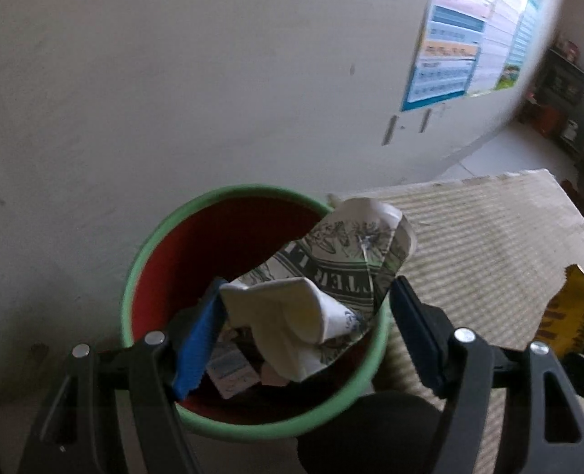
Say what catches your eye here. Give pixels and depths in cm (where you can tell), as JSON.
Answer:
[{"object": "checked mattress", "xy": [494, 242], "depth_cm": 30.5}, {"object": "dark shelf", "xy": [571, 93]}, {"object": "crumpled printed paper wrapper", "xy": [349, 260], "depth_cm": 11.4}]

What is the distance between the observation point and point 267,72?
34.5 centimetres

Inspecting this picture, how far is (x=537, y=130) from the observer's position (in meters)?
1.523

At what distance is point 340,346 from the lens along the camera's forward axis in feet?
0.329

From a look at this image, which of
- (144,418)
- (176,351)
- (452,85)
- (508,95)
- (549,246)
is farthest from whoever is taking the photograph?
(508,95)

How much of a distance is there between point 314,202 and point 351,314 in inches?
7.73

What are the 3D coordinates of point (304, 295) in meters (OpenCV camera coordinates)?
(0.004, 0.021, 0.096)

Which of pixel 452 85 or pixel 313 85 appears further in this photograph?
pixel 452 85

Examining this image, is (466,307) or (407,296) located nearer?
(407,296)

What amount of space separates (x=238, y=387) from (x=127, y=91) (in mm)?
370

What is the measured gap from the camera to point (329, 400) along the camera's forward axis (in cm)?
17.1

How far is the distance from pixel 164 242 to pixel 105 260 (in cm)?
23.6

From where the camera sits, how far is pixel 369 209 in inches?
4.62

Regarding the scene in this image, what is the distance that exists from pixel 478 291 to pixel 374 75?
1.420 ft

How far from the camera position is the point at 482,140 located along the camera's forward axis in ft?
3.979

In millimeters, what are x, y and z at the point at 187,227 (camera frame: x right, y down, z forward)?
(-116, -9, 294)

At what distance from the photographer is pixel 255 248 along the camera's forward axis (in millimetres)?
350

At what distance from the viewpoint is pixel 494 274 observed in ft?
0.909
